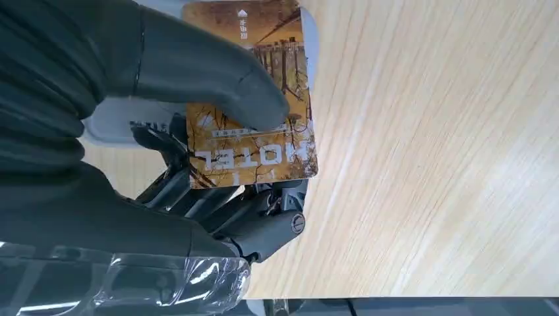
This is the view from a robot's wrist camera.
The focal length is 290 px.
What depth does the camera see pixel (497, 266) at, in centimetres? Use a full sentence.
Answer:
The camera is separated from pixel (497, 266) by 31.9 cm.
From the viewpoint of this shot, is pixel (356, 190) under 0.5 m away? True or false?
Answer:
true
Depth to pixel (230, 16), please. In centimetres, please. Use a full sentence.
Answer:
The depth of pixel (230, 16) is 12.3 cm.
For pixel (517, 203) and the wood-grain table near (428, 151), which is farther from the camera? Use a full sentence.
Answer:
When pixel (517, 203) and the wood-grain table near (428, 151) are compared by camera distance, the farther is pixel (517, 203).
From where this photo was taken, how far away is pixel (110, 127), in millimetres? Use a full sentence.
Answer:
Looking through the camera, pixel (110, 127) is about 154 mm away.
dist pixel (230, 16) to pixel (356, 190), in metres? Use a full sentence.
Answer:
The distance of pixel (230, 16) from pixel (356, 190) is about 0.164 m.
